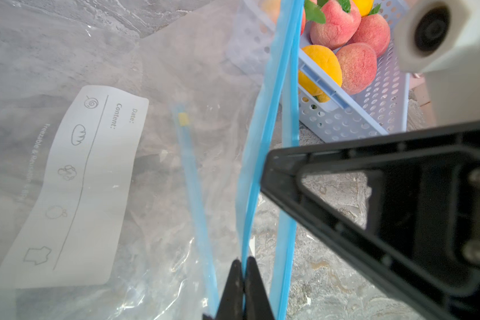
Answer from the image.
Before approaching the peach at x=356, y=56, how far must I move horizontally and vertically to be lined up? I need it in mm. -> To point right at the peach at x=356, y=56, I need to shift 163 mm to the right and 84 mm up.
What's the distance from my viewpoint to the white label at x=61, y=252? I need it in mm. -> The white label at x=61, y=252 is at a depth of 147 mm.
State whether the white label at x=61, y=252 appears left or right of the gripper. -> From the hand's current position, the white label at x=61, y=252 is to the left.
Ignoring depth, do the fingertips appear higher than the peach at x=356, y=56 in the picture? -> No.
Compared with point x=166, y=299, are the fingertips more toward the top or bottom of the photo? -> The fingertips are nearer the top of the photo than point x=166, y=299.
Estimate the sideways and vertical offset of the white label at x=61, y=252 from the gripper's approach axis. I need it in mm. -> The sideways and vertical offset from the gripper's axis to the white label at x=61, y=252 is 140 mm to the left and 40 mm down.
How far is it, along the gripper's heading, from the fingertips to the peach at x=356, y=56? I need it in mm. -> The along-axis distance from the fingertips to the peach at x=356, y=56 works out to 247 mm.
